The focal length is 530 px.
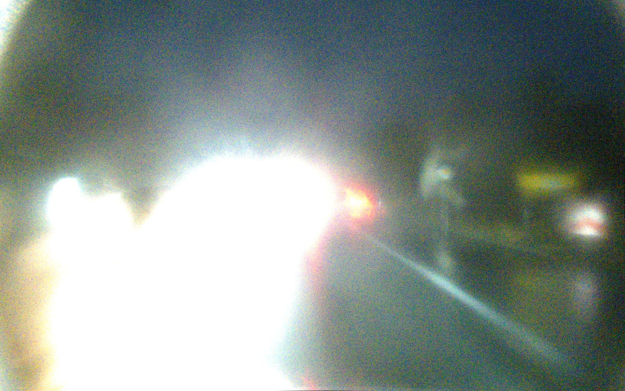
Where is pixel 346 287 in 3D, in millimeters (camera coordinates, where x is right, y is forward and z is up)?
(470, 8682, -1497)

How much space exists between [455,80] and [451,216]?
656 cm

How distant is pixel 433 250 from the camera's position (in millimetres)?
27179

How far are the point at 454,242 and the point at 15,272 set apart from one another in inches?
842

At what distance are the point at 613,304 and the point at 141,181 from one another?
11604 mm

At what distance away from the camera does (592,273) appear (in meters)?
17.8

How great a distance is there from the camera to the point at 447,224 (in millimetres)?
26984

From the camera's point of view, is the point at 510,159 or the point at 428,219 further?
the point at 428,219

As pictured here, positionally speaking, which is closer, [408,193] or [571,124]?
[571,124]

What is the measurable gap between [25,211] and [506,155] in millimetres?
22106

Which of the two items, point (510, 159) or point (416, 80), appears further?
point (416, 80)

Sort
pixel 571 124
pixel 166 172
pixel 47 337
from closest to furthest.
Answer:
pixel 47 337
pixel 166 172
pixel 571 124

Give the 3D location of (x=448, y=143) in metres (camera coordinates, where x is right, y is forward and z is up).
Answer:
(6.70, 26.96, 2.37)

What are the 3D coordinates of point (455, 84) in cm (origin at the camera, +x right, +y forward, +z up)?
(698, 2650, 518)

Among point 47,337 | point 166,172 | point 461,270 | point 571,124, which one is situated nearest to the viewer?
point 47,337

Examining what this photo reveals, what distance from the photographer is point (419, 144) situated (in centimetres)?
2721

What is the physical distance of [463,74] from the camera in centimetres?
2635

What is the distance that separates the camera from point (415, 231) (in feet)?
89.1

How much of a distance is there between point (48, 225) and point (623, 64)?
21.7 m

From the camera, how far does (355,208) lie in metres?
50.7

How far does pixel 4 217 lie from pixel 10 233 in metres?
5.71

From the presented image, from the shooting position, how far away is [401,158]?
2753cm

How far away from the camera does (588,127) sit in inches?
707
